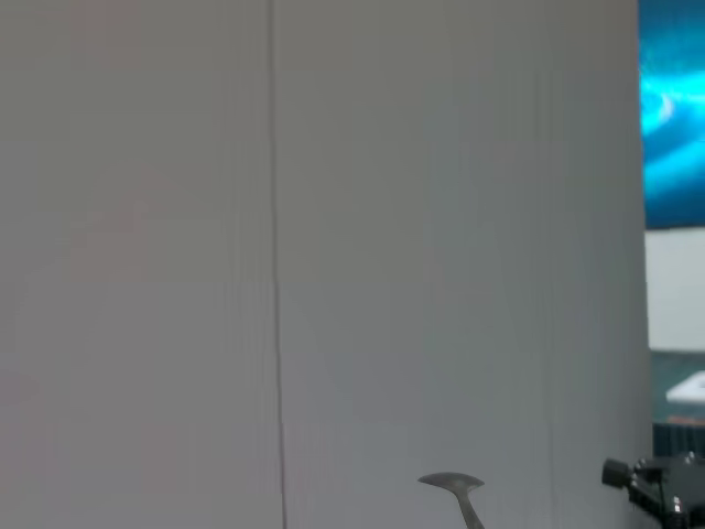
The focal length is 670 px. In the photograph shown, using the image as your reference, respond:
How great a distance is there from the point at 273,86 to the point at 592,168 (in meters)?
0.603

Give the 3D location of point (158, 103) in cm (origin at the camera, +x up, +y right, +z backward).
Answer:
(9.3, -10.5, -38.1)

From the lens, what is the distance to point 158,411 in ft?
1.239

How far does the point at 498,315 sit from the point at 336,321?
26.3 cm

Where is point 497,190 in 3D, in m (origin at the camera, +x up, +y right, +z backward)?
(0.081, 0.159, -0.701)

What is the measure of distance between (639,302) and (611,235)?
0.172m

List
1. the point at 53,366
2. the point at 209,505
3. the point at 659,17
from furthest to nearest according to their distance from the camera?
the point at 659,17
the point at 209,505
the point at 53,366

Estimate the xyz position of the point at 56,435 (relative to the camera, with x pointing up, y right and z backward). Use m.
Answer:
(-0.083, -0.141, -0.333)

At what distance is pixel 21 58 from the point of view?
322 millimetres

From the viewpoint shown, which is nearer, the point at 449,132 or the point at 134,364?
the point at 134,364

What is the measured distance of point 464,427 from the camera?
2.126ft

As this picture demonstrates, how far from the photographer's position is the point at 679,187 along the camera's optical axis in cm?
161.4

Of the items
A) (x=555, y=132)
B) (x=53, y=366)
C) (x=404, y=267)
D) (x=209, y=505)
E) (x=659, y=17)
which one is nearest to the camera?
(x=53, y=366)

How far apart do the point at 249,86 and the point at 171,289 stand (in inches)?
5.62

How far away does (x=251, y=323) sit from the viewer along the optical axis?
43.3 centimetres

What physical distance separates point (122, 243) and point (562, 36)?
0.675 metres

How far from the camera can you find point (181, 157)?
1.289ft

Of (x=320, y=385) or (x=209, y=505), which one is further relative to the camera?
(x=320, y=385)

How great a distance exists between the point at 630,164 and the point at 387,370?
0.690 meters

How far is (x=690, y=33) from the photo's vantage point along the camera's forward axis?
1565 mm

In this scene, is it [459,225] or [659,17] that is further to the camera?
[659,17]

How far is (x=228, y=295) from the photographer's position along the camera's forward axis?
1.372 feet

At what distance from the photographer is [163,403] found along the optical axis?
1.247 feet
